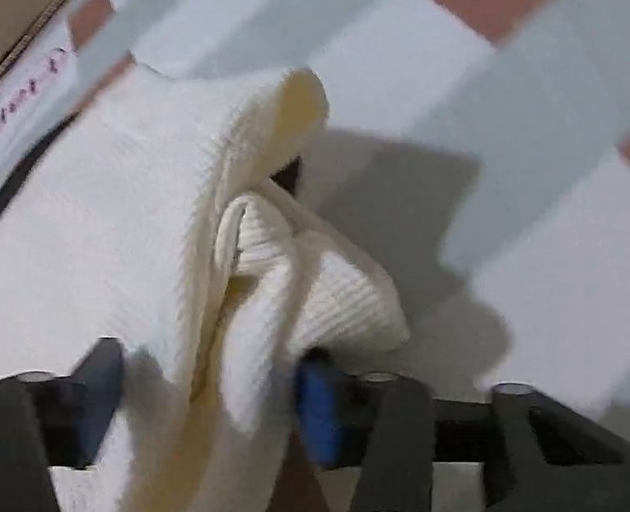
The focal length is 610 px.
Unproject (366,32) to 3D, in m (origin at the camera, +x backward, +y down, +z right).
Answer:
(-0.258, -0.096, 0.025)

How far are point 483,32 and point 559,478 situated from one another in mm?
193

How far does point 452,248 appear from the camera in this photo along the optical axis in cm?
19.7

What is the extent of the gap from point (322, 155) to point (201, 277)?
0.422ft

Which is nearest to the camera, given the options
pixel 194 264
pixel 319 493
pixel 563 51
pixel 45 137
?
pixel 194 264

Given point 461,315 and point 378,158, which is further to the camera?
point 378,158

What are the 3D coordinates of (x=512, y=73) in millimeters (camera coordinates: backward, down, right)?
(-209, -64, 73)

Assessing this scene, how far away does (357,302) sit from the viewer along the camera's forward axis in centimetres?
13.4

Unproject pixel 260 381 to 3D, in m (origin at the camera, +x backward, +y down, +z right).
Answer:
(-0.123, 0.025, -0.011)

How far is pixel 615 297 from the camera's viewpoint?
0.528 ft

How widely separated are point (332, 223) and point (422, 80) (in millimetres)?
66

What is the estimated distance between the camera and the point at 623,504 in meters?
0.065

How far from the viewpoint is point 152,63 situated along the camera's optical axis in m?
0.349

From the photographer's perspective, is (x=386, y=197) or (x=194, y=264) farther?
(x=386, y=197)

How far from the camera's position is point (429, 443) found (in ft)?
0.266

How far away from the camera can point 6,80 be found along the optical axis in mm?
491

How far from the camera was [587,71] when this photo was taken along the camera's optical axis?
0.192m

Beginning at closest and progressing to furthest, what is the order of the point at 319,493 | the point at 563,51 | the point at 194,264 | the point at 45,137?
1. the point at 194,264
2. the point at 319,493
3. the point at 563,51
4. the point at 45,137

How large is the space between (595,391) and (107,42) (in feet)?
1.251

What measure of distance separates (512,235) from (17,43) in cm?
50.6

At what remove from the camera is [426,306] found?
19.4cm

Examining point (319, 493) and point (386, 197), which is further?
point (386, 197)
